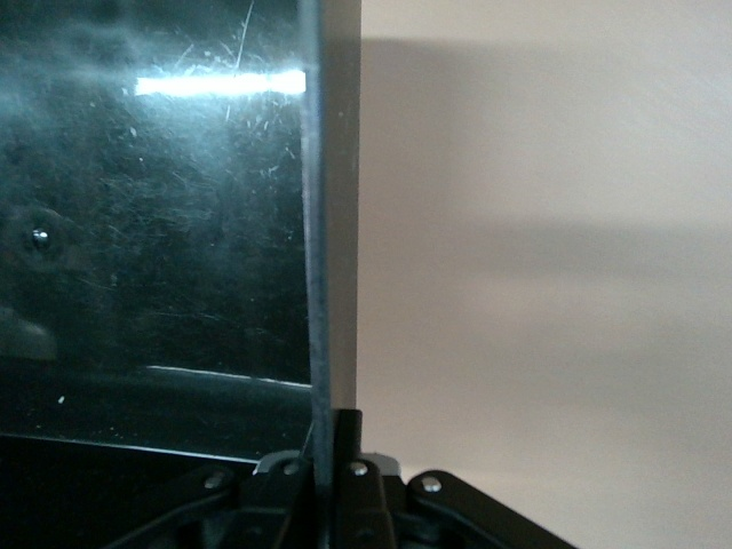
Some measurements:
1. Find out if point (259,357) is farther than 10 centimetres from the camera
yes
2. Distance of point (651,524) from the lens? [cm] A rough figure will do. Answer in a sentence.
Its depth is about 30 centimetres.
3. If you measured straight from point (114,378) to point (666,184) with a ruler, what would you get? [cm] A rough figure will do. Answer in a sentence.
They're about 32 centimetres apart.
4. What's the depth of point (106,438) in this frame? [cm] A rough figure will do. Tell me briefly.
24 centimetres.
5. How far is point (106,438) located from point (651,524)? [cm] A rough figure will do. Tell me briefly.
Somewhere around 35 centimetres.
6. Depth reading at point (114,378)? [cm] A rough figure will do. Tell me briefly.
Depth: 23 centimetres.
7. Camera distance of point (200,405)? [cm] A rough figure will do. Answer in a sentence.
Point (200,405) sits about 23 centimetres away.
